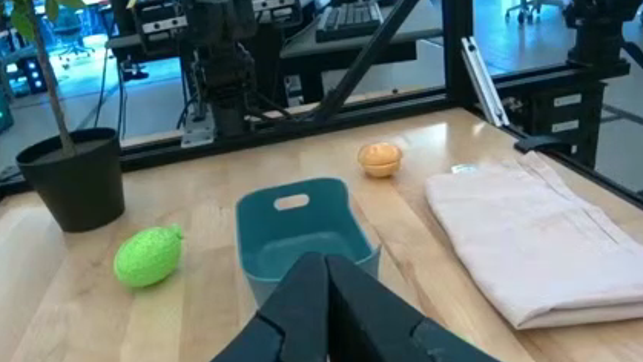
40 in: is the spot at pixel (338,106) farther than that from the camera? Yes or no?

no

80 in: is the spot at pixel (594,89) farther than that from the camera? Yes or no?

no

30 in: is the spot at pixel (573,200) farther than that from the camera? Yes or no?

no

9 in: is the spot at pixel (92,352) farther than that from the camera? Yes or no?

yes

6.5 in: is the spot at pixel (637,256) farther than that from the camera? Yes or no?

yes

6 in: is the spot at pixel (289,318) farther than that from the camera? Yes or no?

no

